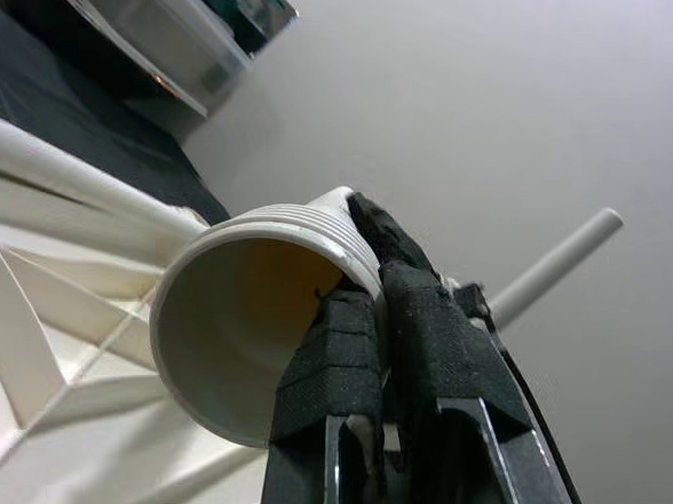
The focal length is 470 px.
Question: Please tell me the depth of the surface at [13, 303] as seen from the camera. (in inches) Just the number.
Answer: 10.7

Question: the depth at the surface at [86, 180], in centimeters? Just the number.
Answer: 38.0

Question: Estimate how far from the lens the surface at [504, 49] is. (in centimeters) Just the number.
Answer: 82.5

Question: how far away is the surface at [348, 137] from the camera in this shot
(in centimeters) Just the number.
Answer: 86.5

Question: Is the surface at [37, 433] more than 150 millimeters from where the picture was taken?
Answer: yes

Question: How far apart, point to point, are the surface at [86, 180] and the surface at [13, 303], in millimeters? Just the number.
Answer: 140

